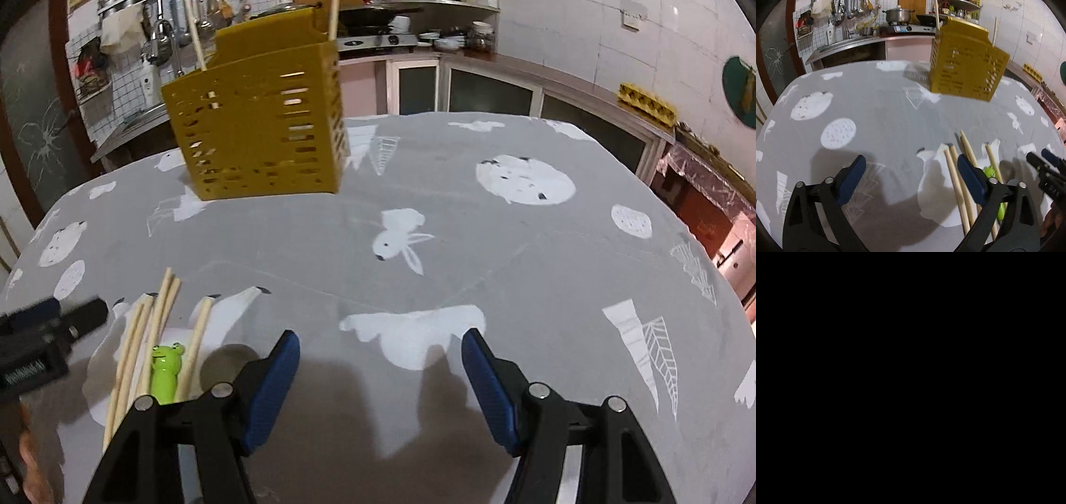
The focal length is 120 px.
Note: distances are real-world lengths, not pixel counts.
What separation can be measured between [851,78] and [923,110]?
20.1 cm

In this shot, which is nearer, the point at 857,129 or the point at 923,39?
the point at 857,129

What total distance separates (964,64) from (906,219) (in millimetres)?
250

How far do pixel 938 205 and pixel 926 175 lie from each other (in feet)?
0.131

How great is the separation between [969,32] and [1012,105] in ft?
0.742

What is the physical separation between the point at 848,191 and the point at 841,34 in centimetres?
144.4

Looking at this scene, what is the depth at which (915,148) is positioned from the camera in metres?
0.153

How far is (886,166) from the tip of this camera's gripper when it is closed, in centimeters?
3.3

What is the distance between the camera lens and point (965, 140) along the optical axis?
0.158 m

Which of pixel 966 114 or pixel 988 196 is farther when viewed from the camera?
pixel 966 114

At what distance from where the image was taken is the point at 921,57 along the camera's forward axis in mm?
1108

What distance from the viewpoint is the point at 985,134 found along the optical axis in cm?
17.4

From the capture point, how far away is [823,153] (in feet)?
0.434

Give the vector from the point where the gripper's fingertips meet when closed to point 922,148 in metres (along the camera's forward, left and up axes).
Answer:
(0.024, -0.016, 0.002)

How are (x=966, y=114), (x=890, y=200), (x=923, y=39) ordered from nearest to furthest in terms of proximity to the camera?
(x=890, y=200) → (x=966, y=114) → (x=923, y=39)

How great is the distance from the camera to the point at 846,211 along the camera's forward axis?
0.090 meters

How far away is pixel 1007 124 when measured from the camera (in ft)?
0.636

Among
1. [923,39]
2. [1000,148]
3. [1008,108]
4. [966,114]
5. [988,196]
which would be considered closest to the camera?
[988,196]

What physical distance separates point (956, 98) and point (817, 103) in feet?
0.974

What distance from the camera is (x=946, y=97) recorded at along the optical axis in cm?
23.1

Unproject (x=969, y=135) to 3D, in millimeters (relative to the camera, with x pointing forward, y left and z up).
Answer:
(172, -92, -18)

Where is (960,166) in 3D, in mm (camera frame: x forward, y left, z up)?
(99, -46, -39)

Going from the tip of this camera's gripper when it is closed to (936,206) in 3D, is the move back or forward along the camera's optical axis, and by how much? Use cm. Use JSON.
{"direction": "back", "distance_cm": 2.5}

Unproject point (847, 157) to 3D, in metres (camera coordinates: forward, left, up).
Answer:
(0.135, 0.082, -0.045)

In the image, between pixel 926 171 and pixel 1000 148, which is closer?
pixel 926 171

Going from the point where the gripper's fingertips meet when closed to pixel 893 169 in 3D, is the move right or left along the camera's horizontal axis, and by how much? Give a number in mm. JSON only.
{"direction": "left", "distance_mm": 20}

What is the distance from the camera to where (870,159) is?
137mm
